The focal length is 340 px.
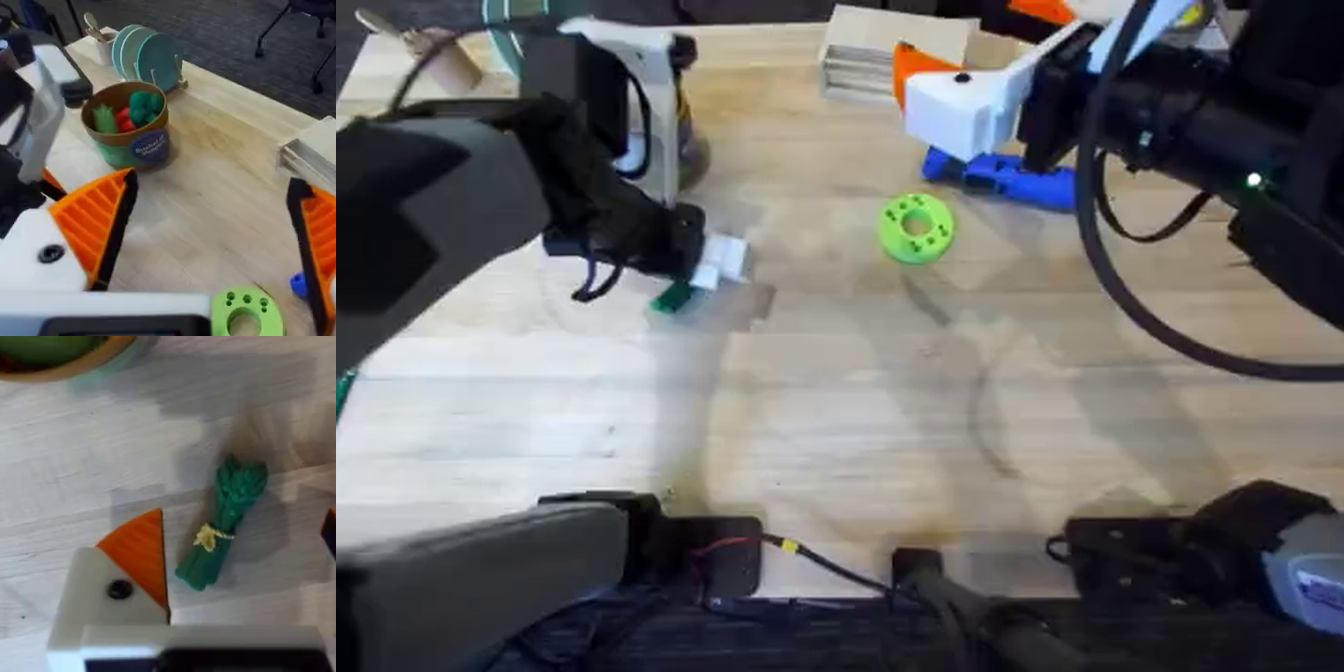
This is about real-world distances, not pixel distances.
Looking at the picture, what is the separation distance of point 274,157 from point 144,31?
0.360 metres

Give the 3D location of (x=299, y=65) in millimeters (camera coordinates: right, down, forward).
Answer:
(874, -684, 2191)

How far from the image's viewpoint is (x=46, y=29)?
2.246m

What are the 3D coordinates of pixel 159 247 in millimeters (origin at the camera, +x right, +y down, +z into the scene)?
(-10, 110, 478)

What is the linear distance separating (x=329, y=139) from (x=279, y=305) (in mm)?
249

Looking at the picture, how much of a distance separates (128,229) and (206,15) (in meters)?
2.836

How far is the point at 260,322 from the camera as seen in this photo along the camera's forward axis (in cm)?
37.4

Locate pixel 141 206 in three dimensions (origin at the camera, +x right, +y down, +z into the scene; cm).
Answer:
(-4.0, 5.9, 53.3)

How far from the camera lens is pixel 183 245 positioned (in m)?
0.473

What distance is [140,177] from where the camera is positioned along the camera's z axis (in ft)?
1.885

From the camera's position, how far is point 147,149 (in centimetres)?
53.9

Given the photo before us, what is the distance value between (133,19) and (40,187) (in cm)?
301.2

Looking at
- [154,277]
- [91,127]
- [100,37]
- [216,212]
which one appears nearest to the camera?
[154,277]

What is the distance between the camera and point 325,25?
2501 millimetres

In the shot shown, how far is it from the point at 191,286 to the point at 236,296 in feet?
0.207

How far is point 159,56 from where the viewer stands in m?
0.673

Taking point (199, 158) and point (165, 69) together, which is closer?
point (199, 158)

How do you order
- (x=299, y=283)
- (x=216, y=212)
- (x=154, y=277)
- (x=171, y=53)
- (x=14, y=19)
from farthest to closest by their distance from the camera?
(x=14, y=19) → (x=171, y=53) → (x=216, y=212) → (x=154, y=277) → (x=299, y=283)

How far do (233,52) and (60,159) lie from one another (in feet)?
6.834

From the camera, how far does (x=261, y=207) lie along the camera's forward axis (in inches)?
19.27

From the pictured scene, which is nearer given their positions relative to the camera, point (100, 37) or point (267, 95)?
point (100, 37)

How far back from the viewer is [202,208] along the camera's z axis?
50.9 cm
